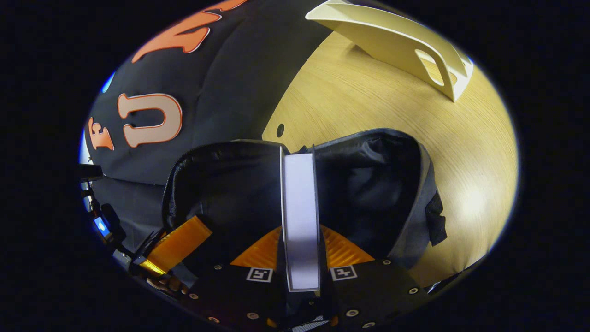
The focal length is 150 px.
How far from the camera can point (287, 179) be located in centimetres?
13.2

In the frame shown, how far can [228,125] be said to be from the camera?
1.694 feet

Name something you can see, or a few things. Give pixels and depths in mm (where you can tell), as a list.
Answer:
- white book (299, 203): 125 mm
- bookshelf (392, 37)

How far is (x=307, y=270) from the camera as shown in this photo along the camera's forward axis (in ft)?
0.34

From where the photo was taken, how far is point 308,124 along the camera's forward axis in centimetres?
39.8

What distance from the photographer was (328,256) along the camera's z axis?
0.286 ft

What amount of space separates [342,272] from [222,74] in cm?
53.7

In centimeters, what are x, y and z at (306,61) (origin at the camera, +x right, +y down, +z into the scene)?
(3.9, -45.6, 40.5)

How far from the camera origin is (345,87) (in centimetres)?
28.7

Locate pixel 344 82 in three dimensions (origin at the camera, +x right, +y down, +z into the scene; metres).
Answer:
(0.117, -0.238, 0.285)

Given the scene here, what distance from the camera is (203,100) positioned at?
36.5 centimetres

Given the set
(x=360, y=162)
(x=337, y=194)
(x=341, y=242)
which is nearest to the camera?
(x=341, y=242)

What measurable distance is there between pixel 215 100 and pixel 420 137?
21.82 inches

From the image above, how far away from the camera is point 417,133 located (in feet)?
0.55

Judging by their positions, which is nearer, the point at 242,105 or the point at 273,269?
the point at 273,269

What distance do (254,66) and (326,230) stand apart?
1.695 ft

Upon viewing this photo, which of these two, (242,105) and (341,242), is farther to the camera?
(242,105)

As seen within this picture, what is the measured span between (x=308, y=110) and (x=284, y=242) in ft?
1.29
